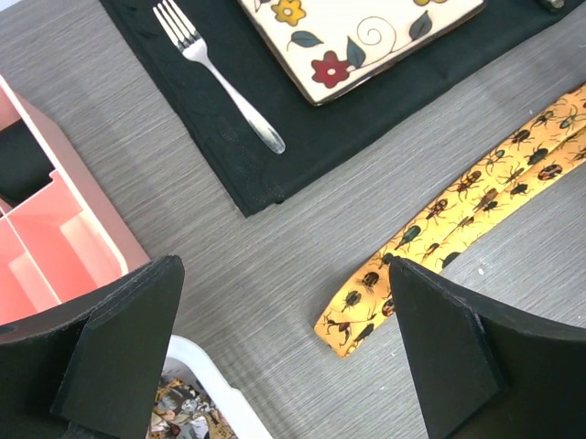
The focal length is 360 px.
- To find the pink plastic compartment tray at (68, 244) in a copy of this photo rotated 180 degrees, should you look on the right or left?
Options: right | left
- right
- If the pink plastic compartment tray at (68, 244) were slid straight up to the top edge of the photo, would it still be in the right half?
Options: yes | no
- no
